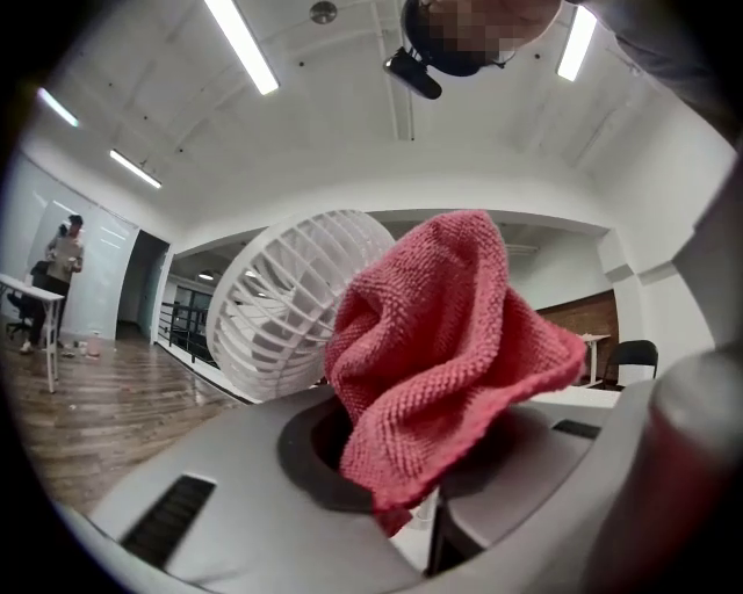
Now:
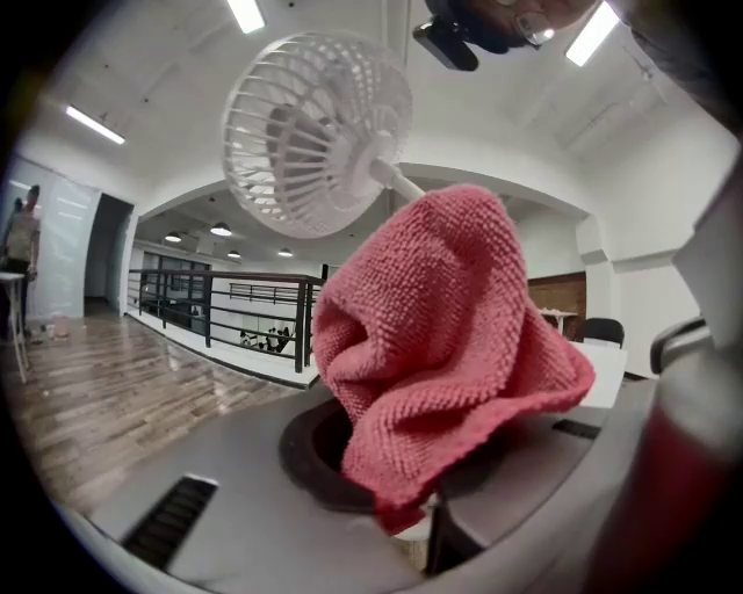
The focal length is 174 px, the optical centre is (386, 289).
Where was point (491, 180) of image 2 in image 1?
[505, 214]
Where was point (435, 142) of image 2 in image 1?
[446, 183]
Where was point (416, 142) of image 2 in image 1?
[427, 186]
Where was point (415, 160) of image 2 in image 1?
[427, 204]
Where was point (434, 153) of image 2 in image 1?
[446, 195]
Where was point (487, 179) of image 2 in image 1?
[500, 213]
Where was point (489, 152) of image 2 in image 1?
[499, 185]
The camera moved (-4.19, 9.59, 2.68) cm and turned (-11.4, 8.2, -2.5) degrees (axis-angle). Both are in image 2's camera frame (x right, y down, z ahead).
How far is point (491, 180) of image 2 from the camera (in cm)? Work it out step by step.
Same point in image 1: (505, 214)
Lens distortion: too large to triangulate
Depth ≈ 145.6 cm
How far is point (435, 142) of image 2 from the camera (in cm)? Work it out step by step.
Same point in image 1: (446, 183)
Lens distortion: too large to triangulate
Depth ≈ 146.3 cm
